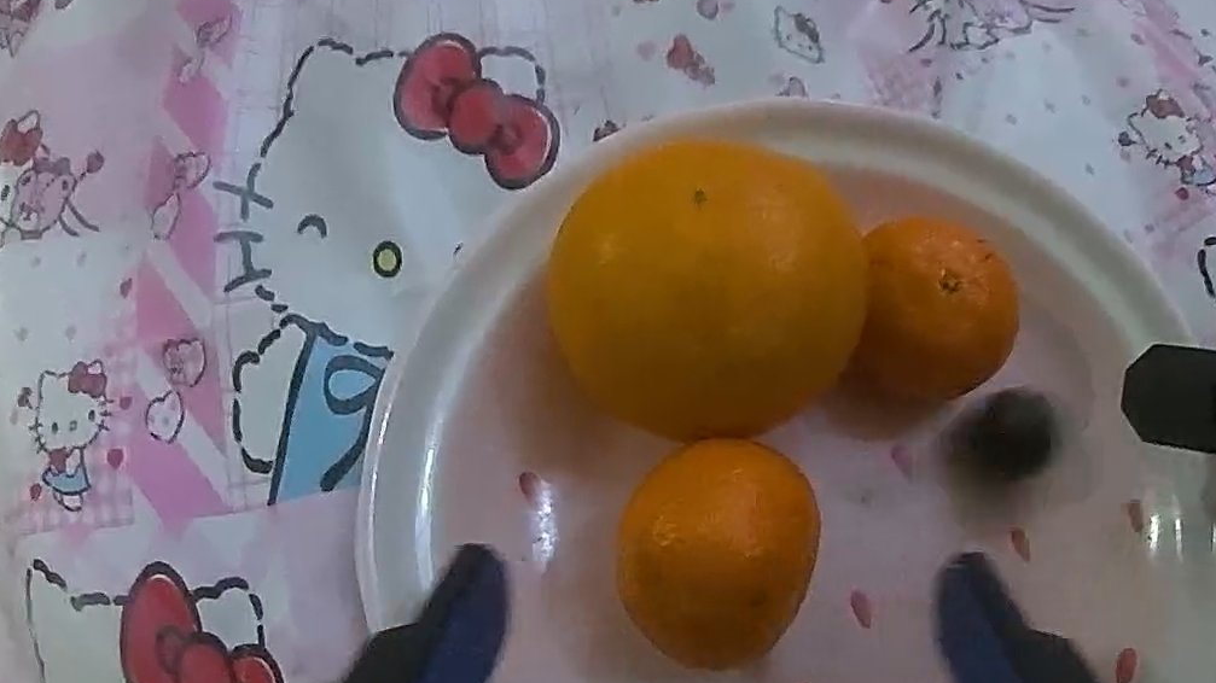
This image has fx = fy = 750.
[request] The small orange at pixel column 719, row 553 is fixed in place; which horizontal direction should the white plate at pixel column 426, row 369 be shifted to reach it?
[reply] Right.
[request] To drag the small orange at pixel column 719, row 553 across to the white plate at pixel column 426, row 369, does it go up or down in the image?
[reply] Up.
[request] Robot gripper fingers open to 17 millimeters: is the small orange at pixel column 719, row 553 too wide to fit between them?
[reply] Yes.
